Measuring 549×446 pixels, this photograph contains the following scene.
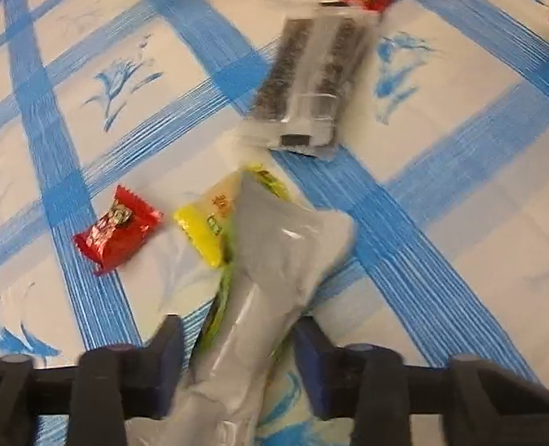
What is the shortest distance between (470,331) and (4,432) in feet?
0.478

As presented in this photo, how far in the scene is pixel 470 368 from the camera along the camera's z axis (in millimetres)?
90

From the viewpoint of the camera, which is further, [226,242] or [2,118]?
[2,118]

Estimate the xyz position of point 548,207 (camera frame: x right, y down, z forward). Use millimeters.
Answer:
(107, -5, 168)

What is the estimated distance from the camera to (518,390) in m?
0.079

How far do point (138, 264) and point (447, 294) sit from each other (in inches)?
5.14

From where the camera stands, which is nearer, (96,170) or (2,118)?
(96,170)

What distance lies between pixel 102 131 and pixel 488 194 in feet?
0.658

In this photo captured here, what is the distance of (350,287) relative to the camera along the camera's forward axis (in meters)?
0.179

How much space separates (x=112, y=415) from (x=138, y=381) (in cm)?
2.0

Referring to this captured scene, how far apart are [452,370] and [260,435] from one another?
0.089 m

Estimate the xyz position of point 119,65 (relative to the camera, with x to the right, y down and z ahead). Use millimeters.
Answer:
(-96, -98, 280)

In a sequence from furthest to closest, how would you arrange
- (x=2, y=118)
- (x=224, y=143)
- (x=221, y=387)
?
(x=2, y=118)
(x=224, y=143)
(x=221, y=387)

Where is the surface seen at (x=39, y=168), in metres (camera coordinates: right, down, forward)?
(-0.137, -0.032, 0.260)

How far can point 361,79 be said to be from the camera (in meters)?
0.222

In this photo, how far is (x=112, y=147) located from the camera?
0.817 ft

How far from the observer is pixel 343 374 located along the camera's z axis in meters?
0.100

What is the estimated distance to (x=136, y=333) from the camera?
19.4 cm

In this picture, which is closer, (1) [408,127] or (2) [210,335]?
(2) [210,335]

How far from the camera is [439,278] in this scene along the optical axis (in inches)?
6.70

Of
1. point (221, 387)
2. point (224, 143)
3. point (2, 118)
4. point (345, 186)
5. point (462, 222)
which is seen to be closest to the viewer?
point (221, 387)

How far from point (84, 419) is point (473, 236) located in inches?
5.89

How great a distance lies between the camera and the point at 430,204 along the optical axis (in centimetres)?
18.4
